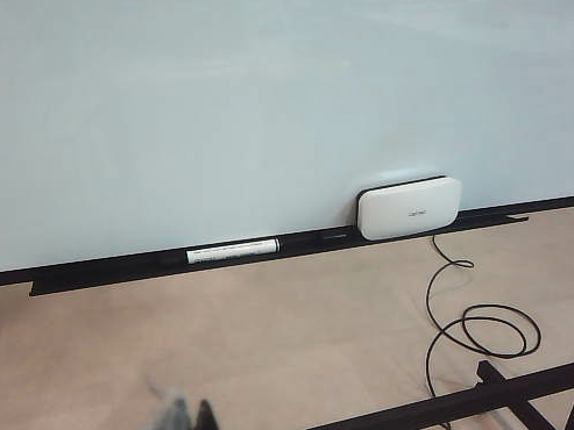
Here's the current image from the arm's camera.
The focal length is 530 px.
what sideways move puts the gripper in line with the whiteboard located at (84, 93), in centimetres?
Probably 14.1 centimetres left.
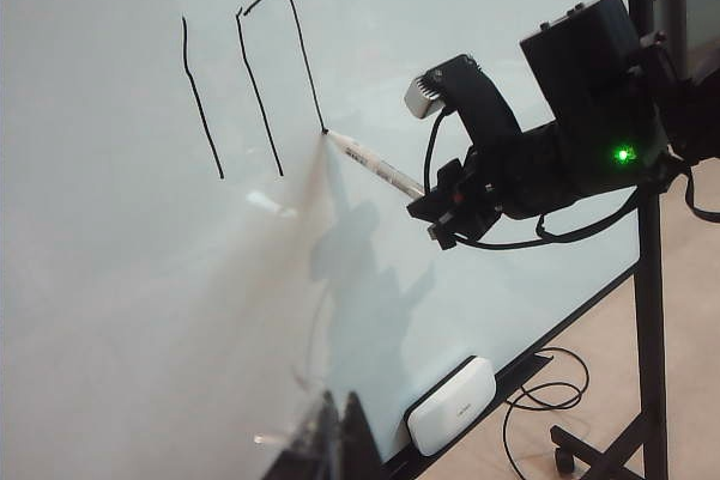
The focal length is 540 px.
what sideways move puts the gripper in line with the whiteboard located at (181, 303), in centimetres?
Probably 16.6 centimetres left.
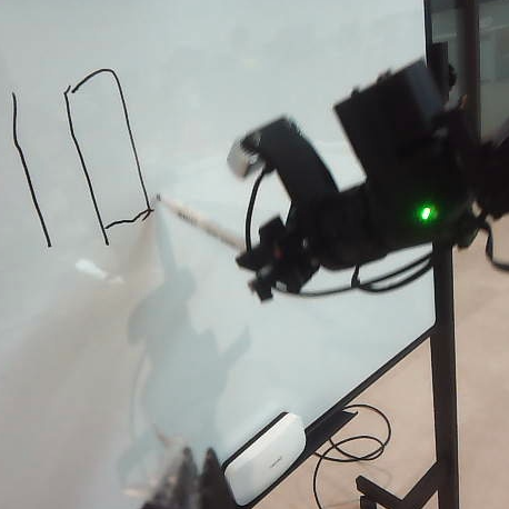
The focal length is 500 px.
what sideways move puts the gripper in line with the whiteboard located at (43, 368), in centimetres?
Probably 17.7 centimetres left.
